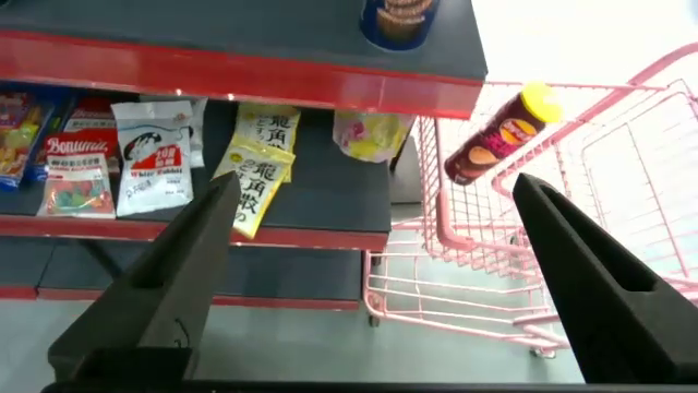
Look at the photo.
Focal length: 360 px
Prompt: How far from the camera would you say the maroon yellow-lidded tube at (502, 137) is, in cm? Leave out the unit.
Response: 54.7

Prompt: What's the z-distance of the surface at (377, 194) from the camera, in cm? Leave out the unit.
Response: 73.9

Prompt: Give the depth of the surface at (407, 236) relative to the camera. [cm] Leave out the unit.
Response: 125.5

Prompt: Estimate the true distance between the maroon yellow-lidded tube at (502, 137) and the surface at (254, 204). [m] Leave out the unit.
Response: 0.439

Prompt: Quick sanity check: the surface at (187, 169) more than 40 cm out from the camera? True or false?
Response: True.

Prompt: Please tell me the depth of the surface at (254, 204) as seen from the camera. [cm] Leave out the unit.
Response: 66.6

